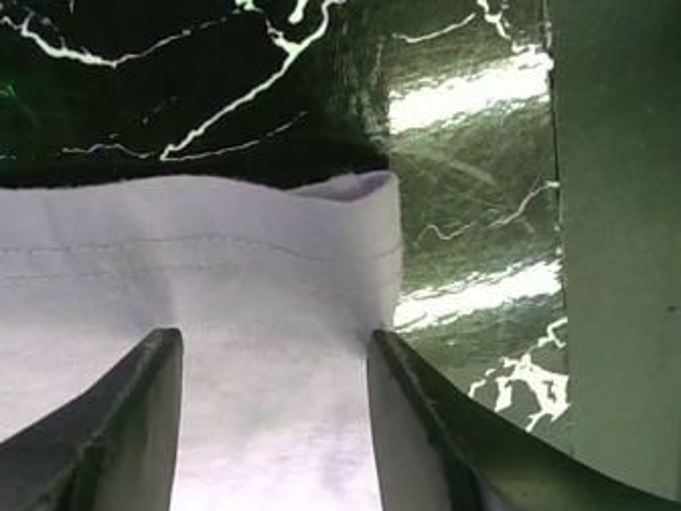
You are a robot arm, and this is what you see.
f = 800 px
**Estimate the distance from the camera to the point at (643, 394). A rough figure will do. Spell it out.**
twenty centimetres

**Estimate the distance from the camera to the point at (268, 234). A rough figure will do. Spell it out.**
fourteen centimetres

**Estimate the distance from the camera to the point at (234, 74). A rough figure will do. Spell it out.**
thirteen centimetres

**Estimate the distance from the camera to the point at (31, 398). A rough figure will do. Spell it out.**
sixteen centimetres

**Estimate the distance from the camera to the point at (276, 428). A rough figure will do. Spell it out.**
seventeen centimetres

